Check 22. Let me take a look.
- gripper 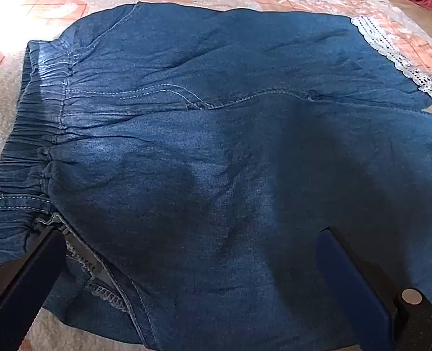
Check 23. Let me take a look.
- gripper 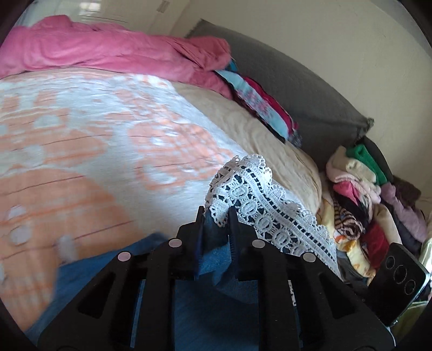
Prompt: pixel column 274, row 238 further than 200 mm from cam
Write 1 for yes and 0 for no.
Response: 0

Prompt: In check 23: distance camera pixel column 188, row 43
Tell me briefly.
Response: Roughly 827 mm.

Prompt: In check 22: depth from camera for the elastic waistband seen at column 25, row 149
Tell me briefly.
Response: Around 156 mm.

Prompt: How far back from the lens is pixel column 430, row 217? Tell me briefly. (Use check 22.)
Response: Approximately 209 mm.

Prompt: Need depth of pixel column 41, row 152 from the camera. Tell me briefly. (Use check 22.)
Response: Roughly 158 mm from the viewpoint.

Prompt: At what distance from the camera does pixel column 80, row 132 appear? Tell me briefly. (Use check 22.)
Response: 176 mm or so.

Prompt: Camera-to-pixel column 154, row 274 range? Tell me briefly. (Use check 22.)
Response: Depth: 142 mm.

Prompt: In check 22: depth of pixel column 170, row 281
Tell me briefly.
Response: Roughly 145 mm.

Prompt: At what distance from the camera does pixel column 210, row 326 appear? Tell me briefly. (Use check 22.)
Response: It's 143 mm away.

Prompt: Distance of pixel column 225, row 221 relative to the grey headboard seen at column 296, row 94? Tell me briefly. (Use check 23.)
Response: 1370 mm or so.

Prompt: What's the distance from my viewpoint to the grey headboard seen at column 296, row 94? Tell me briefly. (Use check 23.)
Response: 1123 mm, roughly.

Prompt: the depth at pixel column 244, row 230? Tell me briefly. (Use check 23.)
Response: 83 mm.

